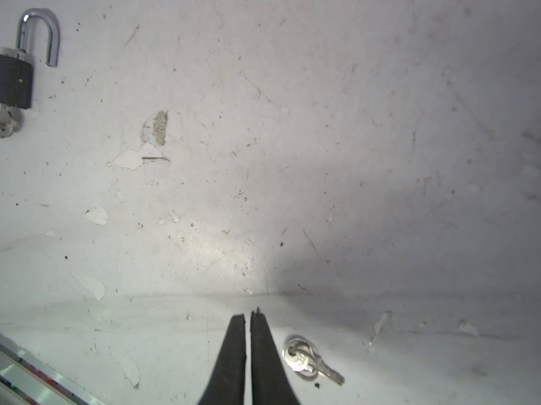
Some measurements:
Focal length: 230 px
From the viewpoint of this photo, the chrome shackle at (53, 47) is 125 mm away.
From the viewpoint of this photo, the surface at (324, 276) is 117 mm away.
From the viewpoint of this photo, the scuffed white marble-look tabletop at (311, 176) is 112 mm away.
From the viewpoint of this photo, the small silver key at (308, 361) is 123 mm away.
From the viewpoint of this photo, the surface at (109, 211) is 134 mm away.
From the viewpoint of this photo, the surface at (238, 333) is 80 mm away.
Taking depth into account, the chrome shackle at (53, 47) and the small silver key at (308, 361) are 227 mm apart.
